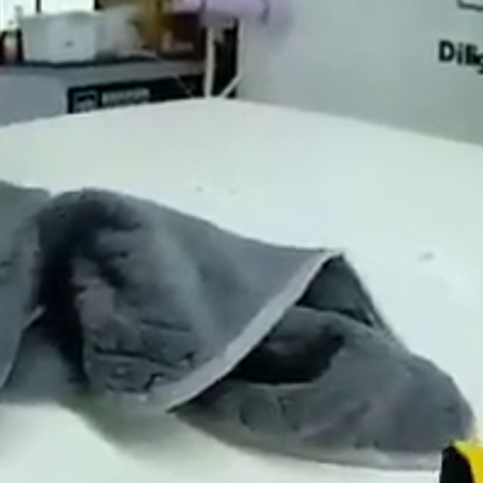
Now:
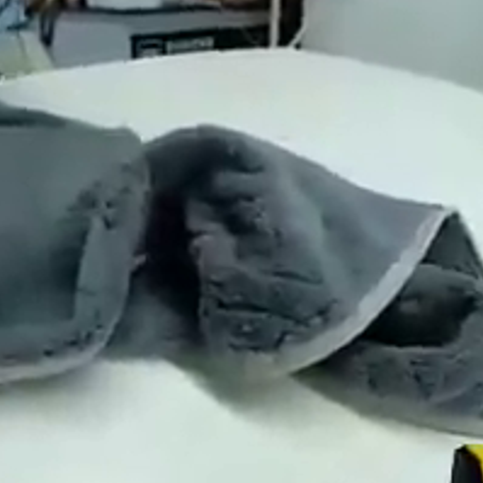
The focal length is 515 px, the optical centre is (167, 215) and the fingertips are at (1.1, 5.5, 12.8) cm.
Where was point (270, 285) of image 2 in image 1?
[141, 332]
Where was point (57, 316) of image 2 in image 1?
out of view
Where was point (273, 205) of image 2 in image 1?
[147, 260]
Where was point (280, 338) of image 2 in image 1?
[150, 380]
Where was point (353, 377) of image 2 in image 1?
[225, 413]
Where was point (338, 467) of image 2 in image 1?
out of view
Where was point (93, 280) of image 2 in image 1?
out of view
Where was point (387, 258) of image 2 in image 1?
[257, 304]
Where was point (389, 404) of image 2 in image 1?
[260, 437]
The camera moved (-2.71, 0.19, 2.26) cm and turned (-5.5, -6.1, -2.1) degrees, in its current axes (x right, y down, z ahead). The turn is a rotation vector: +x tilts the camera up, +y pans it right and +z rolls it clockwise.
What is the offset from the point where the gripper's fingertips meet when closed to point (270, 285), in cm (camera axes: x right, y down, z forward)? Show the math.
In image 1: (141, 332)
Lens distortion: small
Without the rotation = (141, 332) rotated by (5.5, 6.1, 2.1) degrees = (193, 281)
Disparity in x = 193 - 270 = -77 px
Pixels from centre = 193 - 167 = 26 px
Depth = (focal length · move right - pixels from centre · move ahead) / disparity = (515 · (-2.71) - 26 · 2.26) / (-77) = (-1395.65 - 58.76) / (-77) = -1454.41 / (-77) = 18.9 cm
Right of the camera = (x - centre x) · depth / focal length = (270 - 167) · 18.9 / 515 = 3.8 cm
Down from the camera = (y - centre y) · depth / focal length = (285 - 215) · 18.9 / 515 = 2.6 cm
Offset = (right, down, depth) - fingertips = (3.8, 2.6, 18.9) - (1.1, 5.5, 12.8) = (2.7, -2.9, 6.1) cm
Between the fingers? no
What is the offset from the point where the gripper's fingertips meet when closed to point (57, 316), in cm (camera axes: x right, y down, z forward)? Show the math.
In image 1: out of view, so can't triangulate
Depth by eye ≈ 19.8 cm
Right of the camera ≈ -4.4 cm
Down from the camera ≈ 4.0 cm
Offset = (right, down, depth) - fingertips = (-4.4, 4.0, 19.8) - (1.1, 5.5, 12.8) = (-5.5, -1.5, 7.0) cm
Between the fingers? no
